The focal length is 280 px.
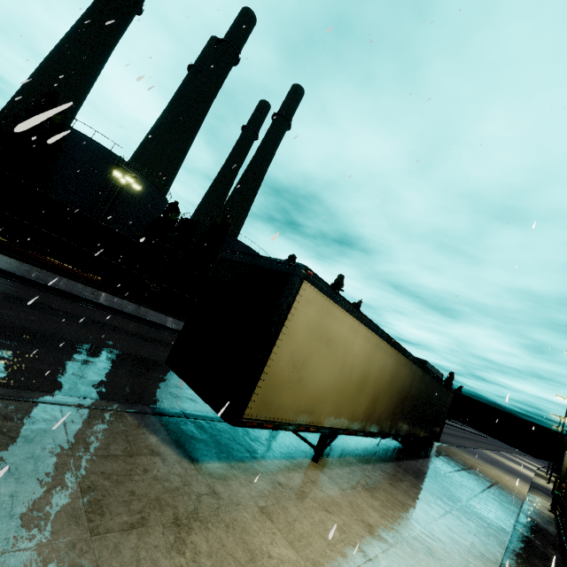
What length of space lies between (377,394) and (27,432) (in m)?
7.67

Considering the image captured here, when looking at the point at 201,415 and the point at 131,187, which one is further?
the point at 131,187

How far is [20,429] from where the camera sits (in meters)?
3.55

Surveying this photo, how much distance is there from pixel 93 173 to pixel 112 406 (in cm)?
3627

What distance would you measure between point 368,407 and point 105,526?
671cm

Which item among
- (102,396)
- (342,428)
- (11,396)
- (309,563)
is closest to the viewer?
(309,563)

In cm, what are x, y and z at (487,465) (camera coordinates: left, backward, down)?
(-1588, -2205, 1416)

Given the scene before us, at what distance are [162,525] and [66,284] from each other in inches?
655

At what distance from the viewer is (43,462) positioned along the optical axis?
127 inches

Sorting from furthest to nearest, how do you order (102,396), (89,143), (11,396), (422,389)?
(89,143) → (422,389) → (102,396) → (11,396)

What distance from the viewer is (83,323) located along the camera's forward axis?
1062 centimetres

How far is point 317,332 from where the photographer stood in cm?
555

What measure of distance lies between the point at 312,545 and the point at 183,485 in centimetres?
195

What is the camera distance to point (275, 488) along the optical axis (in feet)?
16.0

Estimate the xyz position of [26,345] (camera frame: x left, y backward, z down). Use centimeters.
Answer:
(598, -658, 145)

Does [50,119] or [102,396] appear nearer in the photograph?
[102,396]

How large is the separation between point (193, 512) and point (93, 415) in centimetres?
231

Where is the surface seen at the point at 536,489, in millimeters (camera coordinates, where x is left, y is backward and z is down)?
(-20562, -23047, 16745)

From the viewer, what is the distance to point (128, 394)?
21.4 ft

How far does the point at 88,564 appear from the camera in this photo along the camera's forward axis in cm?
239

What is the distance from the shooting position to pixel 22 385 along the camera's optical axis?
4973 mm

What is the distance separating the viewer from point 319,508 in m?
4.88

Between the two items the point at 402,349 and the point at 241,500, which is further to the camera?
the point at 402,349
